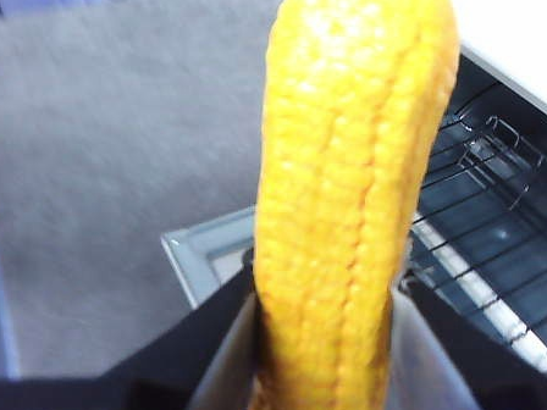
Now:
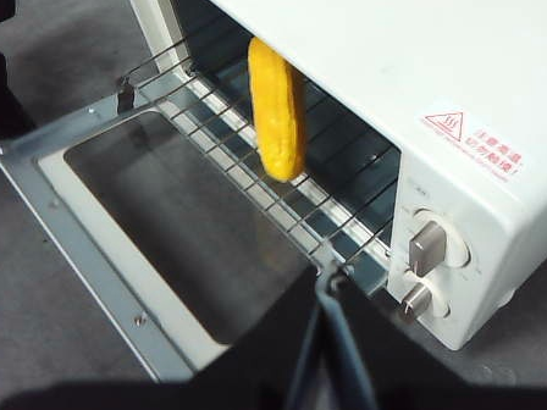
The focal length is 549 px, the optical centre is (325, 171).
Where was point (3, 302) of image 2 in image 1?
hidden
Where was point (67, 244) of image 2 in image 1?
hidden
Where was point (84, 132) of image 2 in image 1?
hidden
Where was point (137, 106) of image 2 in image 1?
hidden
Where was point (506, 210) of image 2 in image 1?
out of view
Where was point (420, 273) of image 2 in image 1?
out of view
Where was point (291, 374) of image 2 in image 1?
on the gripper
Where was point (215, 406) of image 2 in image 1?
on the gripper
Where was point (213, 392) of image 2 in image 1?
on the gripper
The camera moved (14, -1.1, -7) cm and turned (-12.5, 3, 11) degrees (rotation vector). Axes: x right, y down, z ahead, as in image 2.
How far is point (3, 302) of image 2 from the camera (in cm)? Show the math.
In image 1: hidden, so can't triangulate
Estimated depth: about 43.5 cm
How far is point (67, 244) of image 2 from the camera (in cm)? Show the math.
In image 1: hidden, so can't triangulate
Estimated depth: about 41.5 cm
